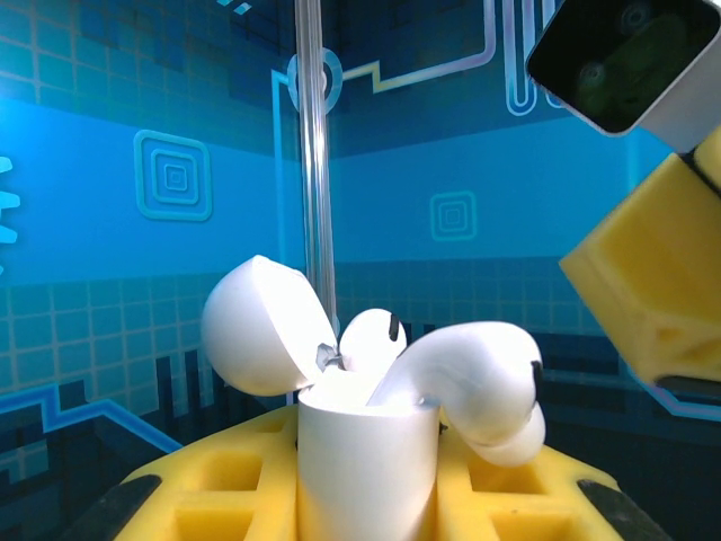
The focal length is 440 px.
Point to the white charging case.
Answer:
(366, 462)

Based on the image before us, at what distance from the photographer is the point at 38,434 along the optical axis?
453mm

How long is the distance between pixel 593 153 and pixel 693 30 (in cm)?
51.4

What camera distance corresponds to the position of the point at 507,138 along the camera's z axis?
0.64 m

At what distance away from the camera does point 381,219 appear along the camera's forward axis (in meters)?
0.76

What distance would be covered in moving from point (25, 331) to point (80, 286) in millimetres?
70

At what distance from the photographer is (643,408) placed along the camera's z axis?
1.846ft

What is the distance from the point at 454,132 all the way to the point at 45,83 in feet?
1.74

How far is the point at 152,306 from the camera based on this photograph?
1.850 feet

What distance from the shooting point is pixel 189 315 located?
609 mm

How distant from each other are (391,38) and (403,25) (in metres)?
0.03

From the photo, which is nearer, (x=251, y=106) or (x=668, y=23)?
(x=668, y=23)

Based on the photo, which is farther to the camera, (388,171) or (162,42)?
(388,171)

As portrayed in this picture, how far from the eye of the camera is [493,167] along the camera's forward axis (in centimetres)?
65.1

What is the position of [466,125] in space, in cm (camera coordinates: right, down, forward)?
(16.3, -22.0, 66.9)

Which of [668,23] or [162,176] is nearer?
[668,23]

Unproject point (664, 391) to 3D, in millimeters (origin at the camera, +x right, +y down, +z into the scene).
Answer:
(384, 154, 549)

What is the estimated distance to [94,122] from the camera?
0.51m
